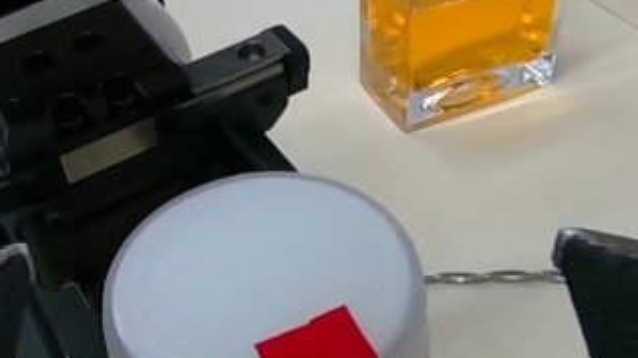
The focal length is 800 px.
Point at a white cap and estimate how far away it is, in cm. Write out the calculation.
Position in the image: (256, 256)
Endpoints: (107, 340), (427, 340)
Apparent span = 427 - 107 = 320 px
Physical span ≈ 3.4 cm
Distance = focal length · physical span / apparent span = 800 · 3.4 / 320 = 8.5 cm
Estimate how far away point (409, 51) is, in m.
0.376
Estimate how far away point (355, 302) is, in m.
0.083
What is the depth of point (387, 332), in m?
0.080
